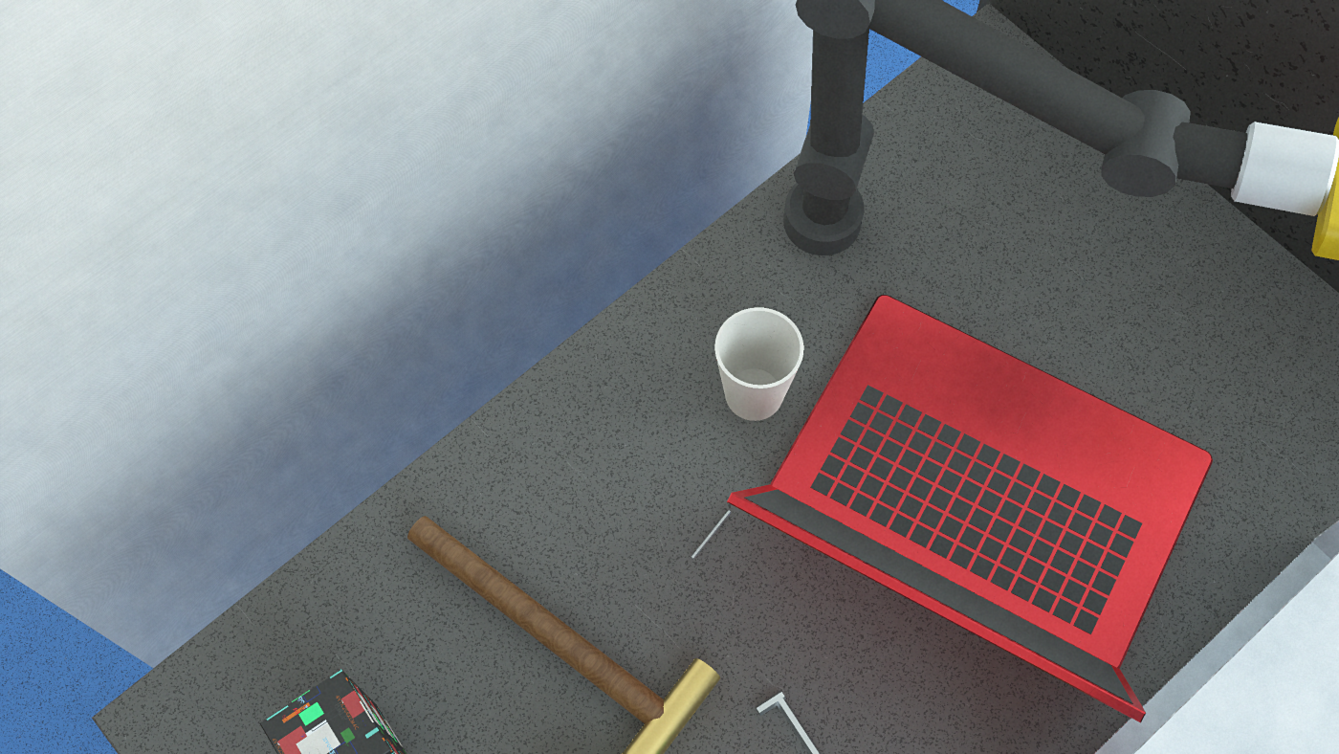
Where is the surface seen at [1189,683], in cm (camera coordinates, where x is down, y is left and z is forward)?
(25.2, -42.7, 121.2)

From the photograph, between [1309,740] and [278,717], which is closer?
[1309,740]

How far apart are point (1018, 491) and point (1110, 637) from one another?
5.66 inches

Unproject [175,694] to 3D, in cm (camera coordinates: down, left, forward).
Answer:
(26.4, 41.1, 122.7)

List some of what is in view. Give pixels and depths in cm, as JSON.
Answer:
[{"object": "hammer", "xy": [574, 646], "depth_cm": 121.4}]

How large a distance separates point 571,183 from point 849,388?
497 millimetres

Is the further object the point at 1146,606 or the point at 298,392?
the point at 298,392

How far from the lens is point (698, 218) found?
2.004 meters

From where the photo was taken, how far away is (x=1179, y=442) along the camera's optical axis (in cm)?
129.4

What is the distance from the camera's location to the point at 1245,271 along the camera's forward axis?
4.506 ft

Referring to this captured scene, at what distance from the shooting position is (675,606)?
1253 millimetres

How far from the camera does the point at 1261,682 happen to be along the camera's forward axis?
93.3cm

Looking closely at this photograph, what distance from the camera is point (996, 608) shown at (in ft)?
3.942

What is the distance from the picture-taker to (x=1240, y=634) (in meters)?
1.227

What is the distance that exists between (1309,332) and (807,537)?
57.9 cm

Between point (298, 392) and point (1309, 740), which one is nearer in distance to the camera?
point (1309, 740)

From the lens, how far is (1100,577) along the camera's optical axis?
124.6 cm

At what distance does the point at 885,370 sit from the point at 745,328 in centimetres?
14.3
